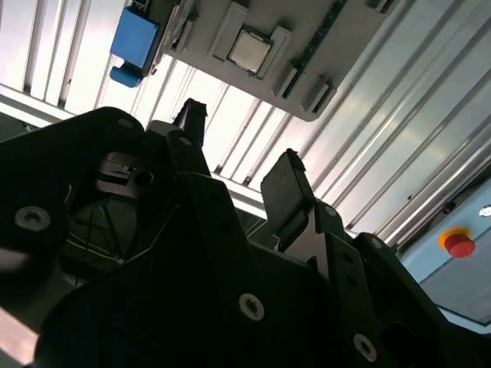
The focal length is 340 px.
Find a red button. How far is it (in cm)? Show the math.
Position in the image: (460, 245)
Edge pixels: (449, 236), (468, 255)
Apparent size = √((468 - 449)² + (255 - 236)²) = 27 px
Actual size ≈ 3.0 cm
Depth = focal length × actual size / apparent size = 340 × 3.0 / 27 = 37.8 cm
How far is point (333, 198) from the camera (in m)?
0.43
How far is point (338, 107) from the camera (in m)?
0.37
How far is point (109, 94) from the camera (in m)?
0.38
